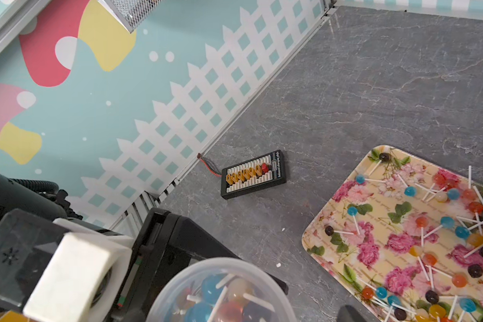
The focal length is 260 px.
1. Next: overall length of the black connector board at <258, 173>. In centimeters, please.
16.0
